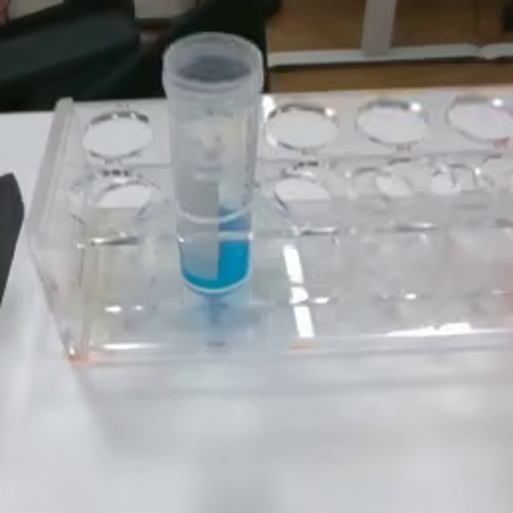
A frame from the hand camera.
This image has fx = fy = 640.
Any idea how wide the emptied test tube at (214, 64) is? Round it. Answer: roughly 3 cm
